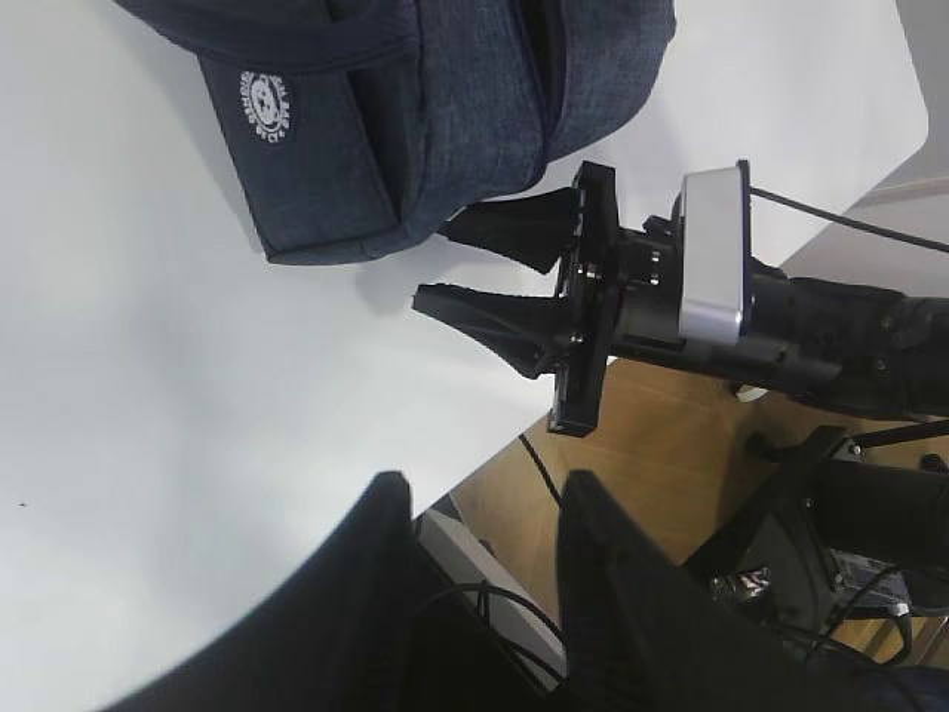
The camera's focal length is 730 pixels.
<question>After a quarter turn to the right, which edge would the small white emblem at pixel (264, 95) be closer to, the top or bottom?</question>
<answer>Top.</answer>
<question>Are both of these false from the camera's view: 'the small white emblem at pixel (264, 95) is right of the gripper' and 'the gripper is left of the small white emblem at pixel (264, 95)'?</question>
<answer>Yes.</answer>
